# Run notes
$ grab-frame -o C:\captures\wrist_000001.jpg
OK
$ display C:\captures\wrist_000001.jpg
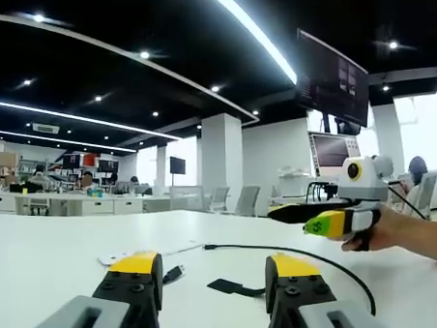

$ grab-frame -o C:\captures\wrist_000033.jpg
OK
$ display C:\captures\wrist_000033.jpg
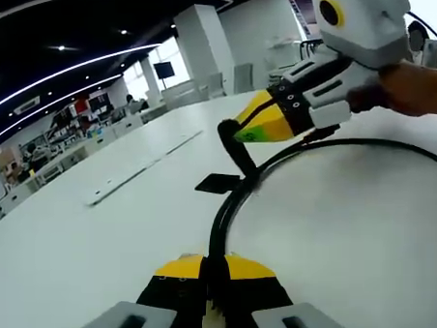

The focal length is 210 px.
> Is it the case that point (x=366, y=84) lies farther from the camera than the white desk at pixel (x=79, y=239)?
no
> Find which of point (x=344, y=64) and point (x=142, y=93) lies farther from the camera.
Of the pair point (x=344, y=64) and point (x=142, y=93), the one farther out is point (x=142, y=93).
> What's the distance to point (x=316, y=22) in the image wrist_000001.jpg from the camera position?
Point (x=316, y=22) in the image wrist_000001.jpg is at a depth of 1.91 m.
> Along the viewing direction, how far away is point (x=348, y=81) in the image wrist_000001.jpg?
Point (x=348, y=81) in the image wrist_000001.jpg is at a depth of 0.84 m.
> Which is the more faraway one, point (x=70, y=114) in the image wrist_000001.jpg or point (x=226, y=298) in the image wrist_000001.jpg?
Between point (x=226, y=298) in the image wrist_000001.jpg and point (x=70, y=114) in the image wrist_000001.jpg, the one that lies farther from the camera is point (x=70, y=114) in the image wrist_000001.jpg.
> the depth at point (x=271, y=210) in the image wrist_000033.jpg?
Point (x=271, y=210) in the image wrist_000033.jpg appears at a camera distance of 0.16 m.
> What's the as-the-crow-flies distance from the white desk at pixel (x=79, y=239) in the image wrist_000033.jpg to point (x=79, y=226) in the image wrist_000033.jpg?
Point (x=79, y=226) in the image wrist_000033.jpg lies at a distance from the white desk at pixel (x=79, y=239) in the image wrist_000033.jpg of about 0.04 m.
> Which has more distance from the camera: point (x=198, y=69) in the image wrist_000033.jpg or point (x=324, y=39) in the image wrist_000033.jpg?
Between point (x=324, y=39) in the image wrist_000033.jpg and point (x=198, y=69) in the image wrist_000033.jpg, the one lying at greater depth is point (x=198, y=69) in the image wrist_000033.jpg.
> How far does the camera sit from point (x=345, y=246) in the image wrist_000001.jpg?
The z-distance from the camera to point (x=345, y=246) in the image wrist_000001.jpg is 0.26 m.
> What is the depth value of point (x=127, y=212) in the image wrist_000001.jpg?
Point (x=127, y=212) in the image wrist_000001.jpg sits 2.14 m from the camera.
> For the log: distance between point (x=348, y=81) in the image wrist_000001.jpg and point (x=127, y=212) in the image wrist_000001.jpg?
Point (x=127, y=212) in the image wrist_000001.jpg lies at a distance from point (x=348, y=81) in the image wrist_000001.jpg of about 2.37 m.
